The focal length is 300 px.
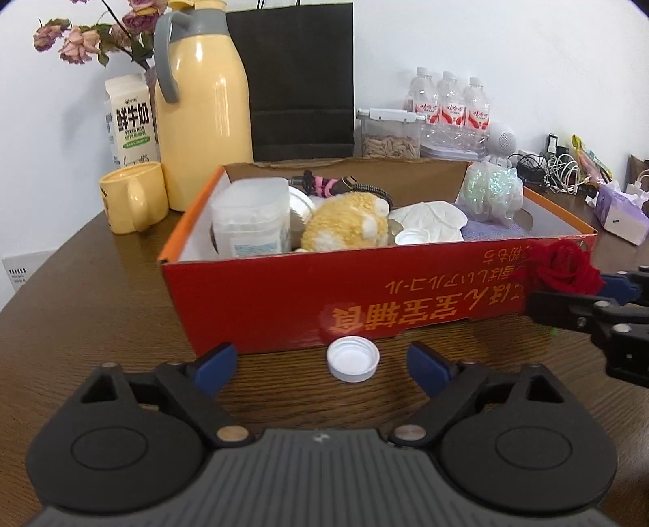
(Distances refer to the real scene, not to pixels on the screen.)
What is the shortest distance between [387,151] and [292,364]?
42.6 centimetres

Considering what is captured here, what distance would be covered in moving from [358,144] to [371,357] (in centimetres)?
45.1

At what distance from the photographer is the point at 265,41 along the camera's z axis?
39.6 cm

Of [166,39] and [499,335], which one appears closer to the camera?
[499,335]

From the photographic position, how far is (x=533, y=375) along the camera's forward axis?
7.6cm

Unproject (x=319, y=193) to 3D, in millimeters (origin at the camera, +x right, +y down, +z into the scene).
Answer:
(-2, -73, 281)

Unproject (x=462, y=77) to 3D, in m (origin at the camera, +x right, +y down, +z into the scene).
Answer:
(0.311, -0.430, 0.519)

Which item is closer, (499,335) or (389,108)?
(499,335)

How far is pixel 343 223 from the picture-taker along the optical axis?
0.681 feet

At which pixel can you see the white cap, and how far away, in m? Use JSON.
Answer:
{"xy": [353, 360], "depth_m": 0.167}

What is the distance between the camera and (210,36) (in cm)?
28.9

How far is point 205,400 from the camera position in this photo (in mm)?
72

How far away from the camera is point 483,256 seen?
0.163 m

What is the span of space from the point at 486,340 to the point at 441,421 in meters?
0.148

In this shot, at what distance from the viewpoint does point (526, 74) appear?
50.1 cm

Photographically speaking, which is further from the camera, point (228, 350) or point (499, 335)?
point (499, 335)

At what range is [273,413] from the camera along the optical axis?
0.146 m

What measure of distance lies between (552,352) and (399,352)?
4.74 inches
